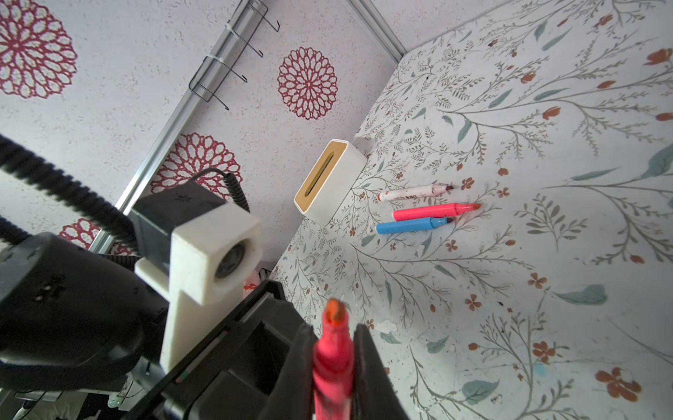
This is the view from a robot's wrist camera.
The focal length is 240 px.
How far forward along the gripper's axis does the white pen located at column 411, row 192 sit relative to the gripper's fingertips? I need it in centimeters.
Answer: 25.1 centimeters.
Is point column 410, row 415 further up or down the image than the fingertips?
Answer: Down.
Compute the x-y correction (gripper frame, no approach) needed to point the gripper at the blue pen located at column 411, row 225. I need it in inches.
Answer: Right 4.2 inches / down 3.1 inches.
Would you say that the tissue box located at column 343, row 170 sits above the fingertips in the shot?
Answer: Yes.
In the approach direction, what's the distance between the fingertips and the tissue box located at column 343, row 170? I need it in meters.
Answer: 0.419 meters.
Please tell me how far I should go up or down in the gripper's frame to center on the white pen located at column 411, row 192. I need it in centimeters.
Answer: Down 5.3 centimeters.
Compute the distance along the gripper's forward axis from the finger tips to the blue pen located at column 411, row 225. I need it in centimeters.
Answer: 20.7 centimeters.
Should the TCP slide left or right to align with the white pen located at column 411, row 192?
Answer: Right.
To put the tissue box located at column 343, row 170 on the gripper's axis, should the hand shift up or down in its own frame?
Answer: Down.
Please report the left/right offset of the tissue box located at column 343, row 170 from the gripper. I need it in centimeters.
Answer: Right 2.5 centimeters.
